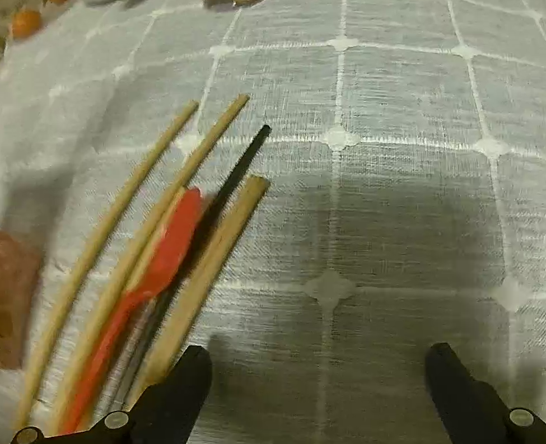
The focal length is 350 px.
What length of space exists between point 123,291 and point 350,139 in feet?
0.399

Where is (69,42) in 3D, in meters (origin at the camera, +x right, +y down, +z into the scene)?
(-0.199, -0.175, 0.255)

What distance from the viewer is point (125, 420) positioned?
71 millimetres

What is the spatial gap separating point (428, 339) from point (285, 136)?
0.108 m

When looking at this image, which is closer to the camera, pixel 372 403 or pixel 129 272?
pixel 372 403

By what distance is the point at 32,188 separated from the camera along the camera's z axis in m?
0.185

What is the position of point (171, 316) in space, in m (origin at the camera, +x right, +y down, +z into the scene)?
(-0.042, 0.037, 0.133)

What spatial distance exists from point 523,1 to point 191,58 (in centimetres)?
25.7

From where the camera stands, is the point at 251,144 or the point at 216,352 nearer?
the point at 216,352

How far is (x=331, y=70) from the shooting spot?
0.564 ft

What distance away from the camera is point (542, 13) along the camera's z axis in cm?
17.2

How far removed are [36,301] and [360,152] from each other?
18.2 centimetres

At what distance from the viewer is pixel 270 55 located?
18.5 centimetres

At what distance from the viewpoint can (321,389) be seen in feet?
0.368

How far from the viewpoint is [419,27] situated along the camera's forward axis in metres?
0.177

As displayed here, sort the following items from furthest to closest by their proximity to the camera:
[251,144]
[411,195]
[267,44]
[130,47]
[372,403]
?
[130,47], [267,44], [251,144], [411,195], [372,403]

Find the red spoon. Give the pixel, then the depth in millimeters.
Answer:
(170, 250), 128 millimeters

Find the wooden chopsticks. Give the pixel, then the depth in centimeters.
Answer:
[105,230], 15.7 centimeters

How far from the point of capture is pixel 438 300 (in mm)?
116

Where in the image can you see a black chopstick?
[234, 174]
